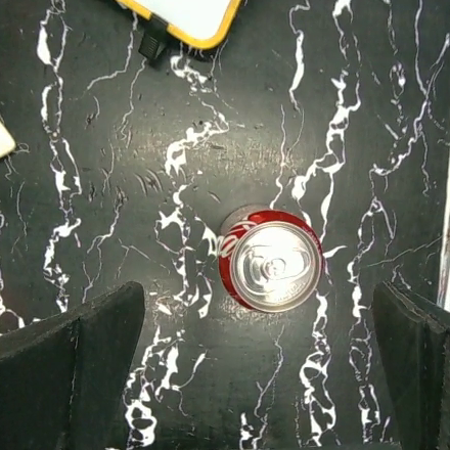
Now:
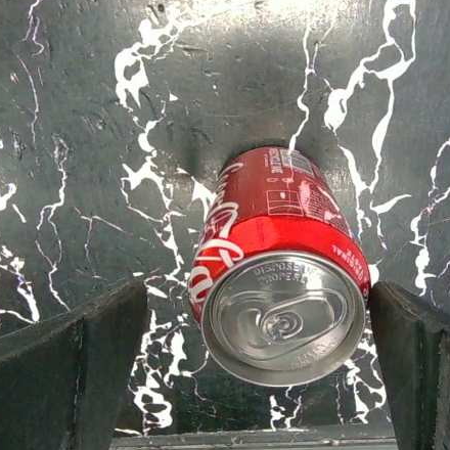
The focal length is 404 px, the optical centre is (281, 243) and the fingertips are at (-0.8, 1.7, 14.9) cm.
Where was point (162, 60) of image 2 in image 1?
[196, 150]
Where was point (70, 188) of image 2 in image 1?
[118, 225]
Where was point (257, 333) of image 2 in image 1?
[261, 274]
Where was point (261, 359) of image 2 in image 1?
[263, 292]
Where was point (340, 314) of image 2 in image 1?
[307, 265]
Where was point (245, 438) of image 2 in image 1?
out of view
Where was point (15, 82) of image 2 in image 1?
[102, 154]
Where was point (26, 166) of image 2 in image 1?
[93, 207]
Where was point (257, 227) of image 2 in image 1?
[263, 215]
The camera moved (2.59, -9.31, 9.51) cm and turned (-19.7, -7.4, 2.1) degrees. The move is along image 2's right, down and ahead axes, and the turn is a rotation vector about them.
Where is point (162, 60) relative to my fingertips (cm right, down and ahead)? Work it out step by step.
Match in image 1: (196, 150)
Lens distortion: small
Without the rotation = (196, 150) rotated by (19.7, 7.4, -2.1) degrees = (234, -9)
Shift in x = 234 - 162 = 72 px
Pixels from centre = 234 - 281 = -47 px
Depth = (focal length * move right - pixels from centre * move ahead) / shift = (404 * 2.59 - (-47) * 9.51) / 72 = (1046.36 - (-446.97)) / 72 = 1493.33 / 72 = 20.7 cm
Right of the camera = (x - centre x) * depth / focal length = (162 - 281) * 20.7 / 404 = -6.1 cm
Down from the camera = (y - centre y) * depth / focal length = (60 - 243) * 20.7 / 404 = -9.4 cm
From the fingertips = (right, down, depth) - fingertips = (-6.1, -9.4, 20.7) - (-0.8, 1.7, 14.9) = (-5.3, -11.1, 5.8) cm
Between the fingers? no
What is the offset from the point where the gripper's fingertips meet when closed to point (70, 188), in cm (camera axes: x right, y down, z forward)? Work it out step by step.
Match in image 1: (118, 225)
Lens distortion: small
Without the rotation = (118, 225) rotated by (19.7, 7.4, -2.1) degrees = (164, 87)
Shift in y = 87 - 188 = -101 px
Pixels from centre = 87 - 243 = -156 px
Depth = (focal length * move down - pixels from centre * move ahead) / shift = (404 * (-9.31) - (-156) * 9.51) / (-101) = (-3761.24 - (-1483.56)) / (-101) = -2277.68 / (-101) = 22.6 cm
Right of the camera = (x - centre x) * depth / focal length = (70 - 281) * 22.6 / 404 = -11.8 cm
Down from the camera = (y - centre y) * depth / focal length = (188 - 243) * 22.6 / 404 = -3.1 cm
From the fingertips = (right, down, depth) - fingertips = (-11.8, -3.1, 22.6) - (-0.8, 1.7, 14.9) = (-11.0, -4.8, 7.7) cm
Between the fingers? no
